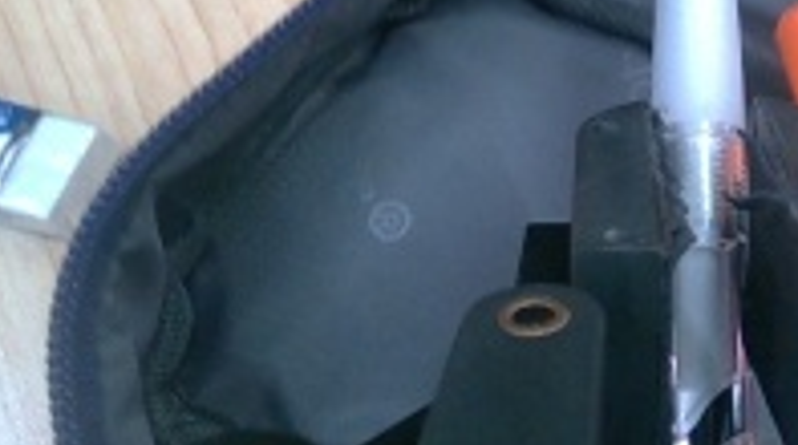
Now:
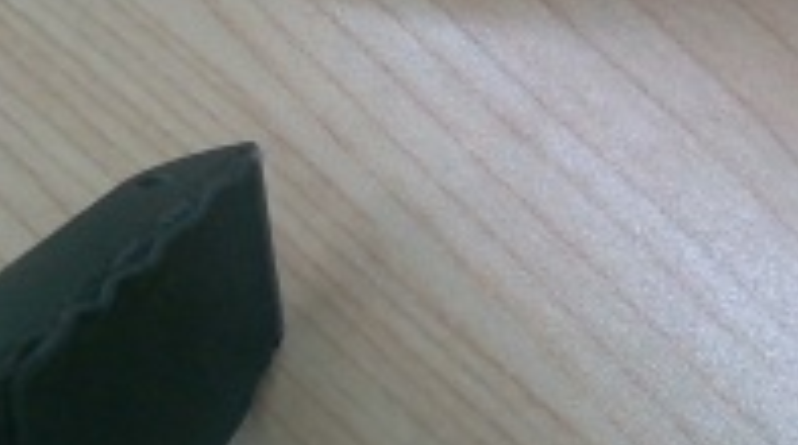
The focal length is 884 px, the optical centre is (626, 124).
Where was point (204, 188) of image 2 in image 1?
on the gripper
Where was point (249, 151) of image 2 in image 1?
on the gripper
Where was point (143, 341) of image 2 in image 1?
on the gripper
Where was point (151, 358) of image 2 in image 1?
on the gripper
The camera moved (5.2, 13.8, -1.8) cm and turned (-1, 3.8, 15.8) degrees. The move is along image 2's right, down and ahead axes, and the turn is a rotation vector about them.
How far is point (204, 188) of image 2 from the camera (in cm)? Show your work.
Same point in image 1: it moves with the camera, so can't triangulate
Depth by eye ≈ 7.1 cm
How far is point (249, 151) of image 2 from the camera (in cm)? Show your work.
Same point in image 1: it moves with the camera, so can't triangulate
Depth by eye ≈ 7.9 cm
